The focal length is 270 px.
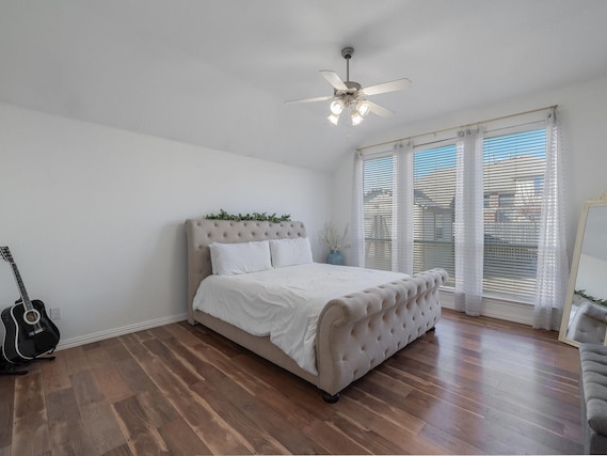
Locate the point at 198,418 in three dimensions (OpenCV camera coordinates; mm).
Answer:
(-674, 1233, 1783)

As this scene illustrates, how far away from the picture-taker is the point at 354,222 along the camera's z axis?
16.4 ft

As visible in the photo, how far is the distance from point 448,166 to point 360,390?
3.33 m

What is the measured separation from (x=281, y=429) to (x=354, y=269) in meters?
2.12

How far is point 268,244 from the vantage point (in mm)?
3897

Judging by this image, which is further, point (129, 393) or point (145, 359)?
point (145, 359)

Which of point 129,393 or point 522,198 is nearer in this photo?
point 129,393

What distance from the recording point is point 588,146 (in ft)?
9.48

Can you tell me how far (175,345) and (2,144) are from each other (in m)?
2.40

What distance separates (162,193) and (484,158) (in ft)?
13.9

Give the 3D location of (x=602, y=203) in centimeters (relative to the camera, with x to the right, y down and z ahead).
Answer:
(317, -26, 272)

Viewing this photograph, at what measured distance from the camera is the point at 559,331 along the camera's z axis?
2.93 metres

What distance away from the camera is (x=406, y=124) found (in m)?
4.27

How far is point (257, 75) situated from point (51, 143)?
2.13 m

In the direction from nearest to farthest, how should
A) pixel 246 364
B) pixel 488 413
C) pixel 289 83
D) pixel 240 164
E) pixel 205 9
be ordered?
pixel 488 413, pixel 205 9, pixel 246 364, pixel 289 83, pixel 240 164

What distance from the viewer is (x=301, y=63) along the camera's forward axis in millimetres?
2681

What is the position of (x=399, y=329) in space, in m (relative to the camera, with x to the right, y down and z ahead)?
(0.87, 0.91, 2.39)

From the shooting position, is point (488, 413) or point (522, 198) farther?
point (522, 198)

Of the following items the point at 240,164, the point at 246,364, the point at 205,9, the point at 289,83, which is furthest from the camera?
the point at 240,164

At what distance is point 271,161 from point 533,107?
3649 millimetres

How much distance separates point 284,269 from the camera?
3622 millimetres

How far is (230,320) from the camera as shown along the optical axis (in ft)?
8.98

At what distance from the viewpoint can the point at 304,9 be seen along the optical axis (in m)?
2.02
